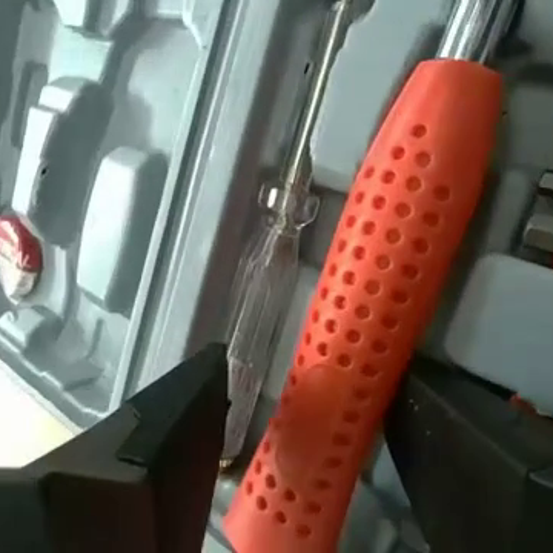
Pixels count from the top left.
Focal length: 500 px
How does the arm need to move the fingertips, in the gripper frame, to reach the orange perforated handle at <381, 307>?
Answer: 0.011m to the right, 0.022m up, 0.018m back
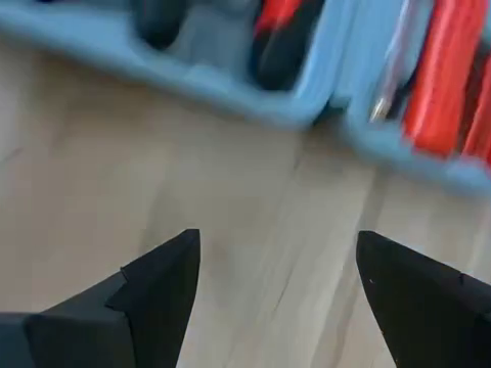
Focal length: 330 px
How does the arm need to move the fingertips, in the gripper frame, to reach the case at <327, 71>?
Answer: 0.016m to the right, 0.054m up, 0.016m forward
